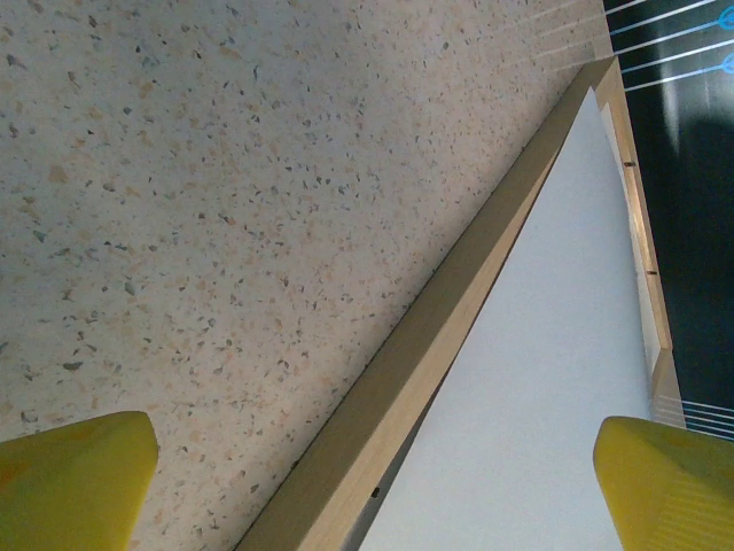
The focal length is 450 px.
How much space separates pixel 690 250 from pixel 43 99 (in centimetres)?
59.4

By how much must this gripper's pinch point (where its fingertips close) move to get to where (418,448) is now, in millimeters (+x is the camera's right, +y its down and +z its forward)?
(21, 42, 103)

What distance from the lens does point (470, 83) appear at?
0.252 metres

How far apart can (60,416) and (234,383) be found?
5.2cm

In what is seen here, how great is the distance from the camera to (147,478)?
0.092 metres

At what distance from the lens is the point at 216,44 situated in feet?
0.490

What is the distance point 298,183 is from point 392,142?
59 millimetres

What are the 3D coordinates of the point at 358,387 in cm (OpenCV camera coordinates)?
(-0.4, 4.9, 19.6)

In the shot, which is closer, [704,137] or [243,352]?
[243,352]

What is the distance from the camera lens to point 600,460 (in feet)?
0.301

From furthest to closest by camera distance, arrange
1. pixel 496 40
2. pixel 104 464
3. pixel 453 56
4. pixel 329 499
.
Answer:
pixel 496 40 > pixel 453 56 > pixel 329 499 > pixel 104 464

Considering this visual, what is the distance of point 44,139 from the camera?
0.118 metres

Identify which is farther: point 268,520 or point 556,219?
point 556,219

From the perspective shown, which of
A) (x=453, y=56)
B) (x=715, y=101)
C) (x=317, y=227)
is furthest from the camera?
(x=715, y=101)

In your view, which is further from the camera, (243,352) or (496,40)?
(496,40)

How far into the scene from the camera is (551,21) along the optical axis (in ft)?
1.043

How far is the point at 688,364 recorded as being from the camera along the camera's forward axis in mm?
615

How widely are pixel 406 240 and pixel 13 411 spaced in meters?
0.161

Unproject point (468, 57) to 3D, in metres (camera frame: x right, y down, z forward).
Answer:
(0.057, -0.122, 0.250)

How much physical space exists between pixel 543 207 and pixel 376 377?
0.153 metres

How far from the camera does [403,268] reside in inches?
8.61

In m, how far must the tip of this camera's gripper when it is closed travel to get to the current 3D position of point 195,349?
0.081

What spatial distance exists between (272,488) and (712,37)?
0.468 metres

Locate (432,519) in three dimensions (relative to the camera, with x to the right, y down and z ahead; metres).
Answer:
(0.031, 0.115, 0.208)

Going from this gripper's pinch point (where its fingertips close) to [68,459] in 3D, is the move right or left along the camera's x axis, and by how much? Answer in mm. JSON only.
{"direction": "left", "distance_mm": 48}

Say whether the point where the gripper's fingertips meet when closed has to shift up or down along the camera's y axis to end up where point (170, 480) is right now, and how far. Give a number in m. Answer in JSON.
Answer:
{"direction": "down", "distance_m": 0.032}

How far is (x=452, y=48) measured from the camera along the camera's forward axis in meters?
0.239
